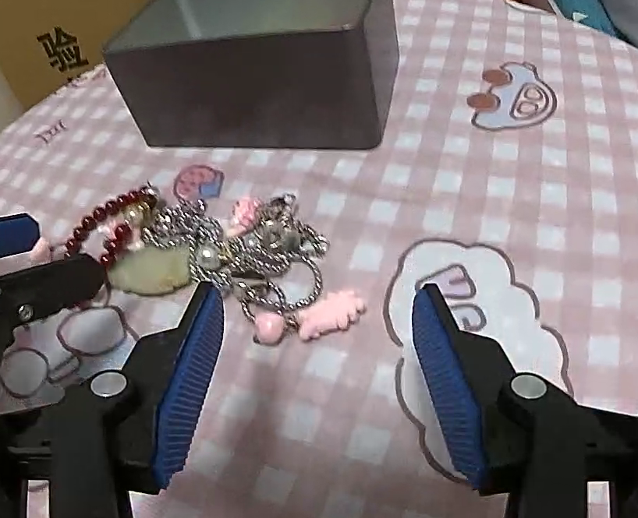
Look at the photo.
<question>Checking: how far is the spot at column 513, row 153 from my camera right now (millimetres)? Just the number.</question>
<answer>210</answer>
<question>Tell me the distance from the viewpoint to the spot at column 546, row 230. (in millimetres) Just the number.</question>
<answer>182</answer>
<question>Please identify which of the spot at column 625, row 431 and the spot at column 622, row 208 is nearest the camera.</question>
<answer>spot at column 625, row 431</answer>
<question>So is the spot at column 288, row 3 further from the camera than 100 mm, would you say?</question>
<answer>Yes.</answer>
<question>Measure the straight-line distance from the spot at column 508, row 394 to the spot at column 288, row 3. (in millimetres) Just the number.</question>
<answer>196</answer>
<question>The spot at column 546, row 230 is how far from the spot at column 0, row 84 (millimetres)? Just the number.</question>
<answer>1137</answer>
